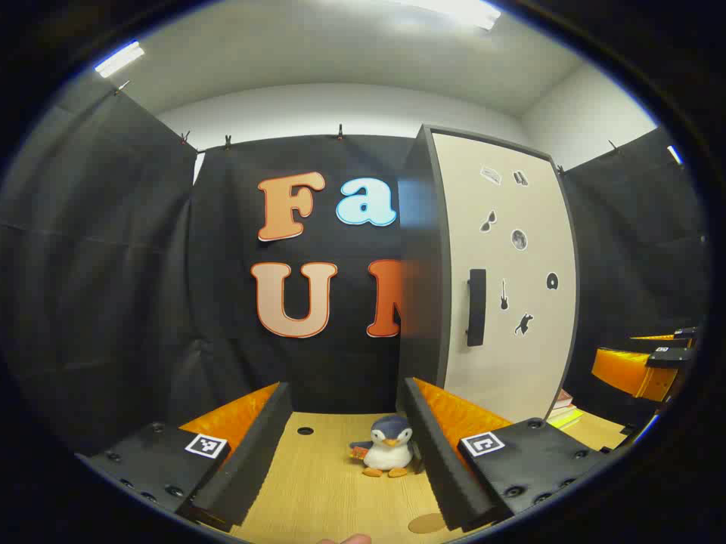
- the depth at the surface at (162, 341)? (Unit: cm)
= 58.8
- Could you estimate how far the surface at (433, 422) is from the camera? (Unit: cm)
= 9.1
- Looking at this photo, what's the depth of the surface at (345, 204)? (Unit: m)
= 0.930
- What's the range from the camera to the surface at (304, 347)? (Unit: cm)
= 84.9
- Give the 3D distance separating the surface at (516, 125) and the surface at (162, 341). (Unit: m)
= 2.271
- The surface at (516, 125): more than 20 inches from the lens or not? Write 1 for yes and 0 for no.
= 1
